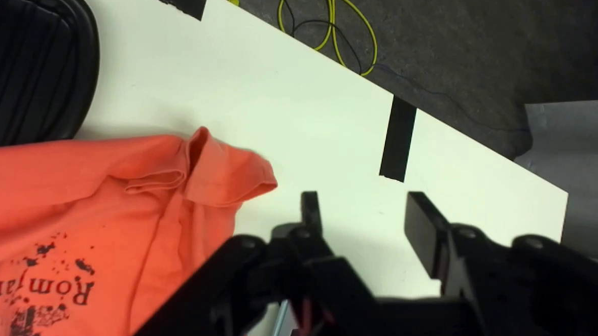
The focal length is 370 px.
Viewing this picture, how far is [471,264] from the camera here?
0.101 metres

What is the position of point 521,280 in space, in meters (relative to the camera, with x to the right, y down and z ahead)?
(0.066, 0.033, 0.111)

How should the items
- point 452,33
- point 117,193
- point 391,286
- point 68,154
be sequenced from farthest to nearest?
point 452,33, point 391,286, point 117,193, point 68,154

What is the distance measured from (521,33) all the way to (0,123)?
2247mm

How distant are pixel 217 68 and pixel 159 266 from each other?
0.201 metres

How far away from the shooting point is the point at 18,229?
28.6 cm

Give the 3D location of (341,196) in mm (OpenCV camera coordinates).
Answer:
(53, 36, 467)

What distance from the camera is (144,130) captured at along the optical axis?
0.336 metres

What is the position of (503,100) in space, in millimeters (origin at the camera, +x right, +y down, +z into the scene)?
(1013, -337, 1867)

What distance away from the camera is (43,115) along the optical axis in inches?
11.47

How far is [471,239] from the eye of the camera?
0.399 ft

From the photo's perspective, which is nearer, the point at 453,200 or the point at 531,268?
the point at 531,268

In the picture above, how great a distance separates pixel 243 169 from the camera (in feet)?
1.204

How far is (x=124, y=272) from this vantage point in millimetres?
330

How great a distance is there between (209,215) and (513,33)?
205.5 cm

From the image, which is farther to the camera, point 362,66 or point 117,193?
point 362,66

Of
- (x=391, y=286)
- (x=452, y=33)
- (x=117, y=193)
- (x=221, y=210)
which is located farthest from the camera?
(x=452, y=33)

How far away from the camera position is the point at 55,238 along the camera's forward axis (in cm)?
30.0

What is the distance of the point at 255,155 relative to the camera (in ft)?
1.233

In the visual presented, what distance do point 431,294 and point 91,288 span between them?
467 millimetres

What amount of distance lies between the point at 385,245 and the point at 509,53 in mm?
1792

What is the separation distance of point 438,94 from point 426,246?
1.597m

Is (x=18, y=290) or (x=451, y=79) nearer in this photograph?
(x=18, y=290)
